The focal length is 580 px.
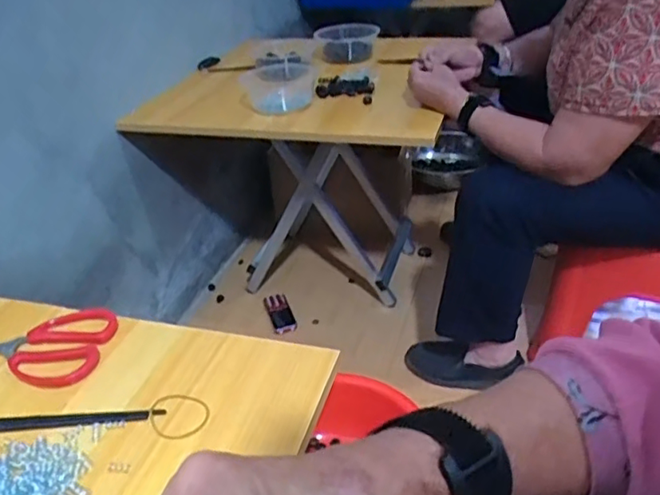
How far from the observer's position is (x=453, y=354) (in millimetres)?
1143

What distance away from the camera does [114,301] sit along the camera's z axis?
3.855 ft

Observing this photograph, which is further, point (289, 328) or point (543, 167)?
point (289, 328)

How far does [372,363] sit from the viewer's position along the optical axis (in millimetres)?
1303

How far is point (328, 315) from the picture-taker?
4.526 feet

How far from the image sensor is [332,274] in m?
1.503

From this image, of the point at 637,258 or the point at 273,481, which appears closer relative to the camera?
the point at 273,481

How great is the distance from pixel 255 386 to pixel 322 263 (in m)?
1.063

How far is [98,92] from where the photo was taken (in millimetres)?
1070

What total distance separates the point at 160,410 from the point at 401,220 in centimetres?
114.8

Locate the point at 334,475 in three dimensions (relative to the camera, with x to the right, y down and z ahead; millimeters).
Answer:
(2, 82, 211)

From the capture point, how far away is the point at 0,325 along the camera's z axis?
1.960ft

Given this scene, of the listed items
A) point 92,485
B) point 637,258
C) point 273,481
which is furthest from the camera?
point 637,258

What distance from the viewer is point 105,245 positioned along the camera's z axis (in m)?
1.124

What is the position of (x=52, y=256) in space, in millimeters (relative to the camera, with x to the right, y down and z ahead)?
(-475, 16, 999)

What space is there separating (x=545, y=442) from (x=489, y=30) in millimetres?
1799

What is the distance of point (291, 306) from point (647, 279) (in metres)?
0.757

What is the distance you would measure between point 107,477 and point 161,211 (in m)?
0.907

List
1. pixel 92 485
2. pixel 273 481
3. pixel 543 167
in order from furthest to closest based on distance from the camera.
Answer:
pixel 543 167 → pixel 92 485 → pixel 273 481

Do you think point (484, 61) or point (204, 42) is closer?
point (484, 61)

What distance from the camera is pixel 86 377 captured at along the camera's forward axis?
0.529 meters

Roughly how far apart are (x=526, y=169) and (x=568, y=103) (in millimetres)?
115

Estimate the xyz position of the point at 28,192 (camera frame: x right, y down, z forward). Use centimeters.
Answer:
(-48.3, -8.9, 93.4)
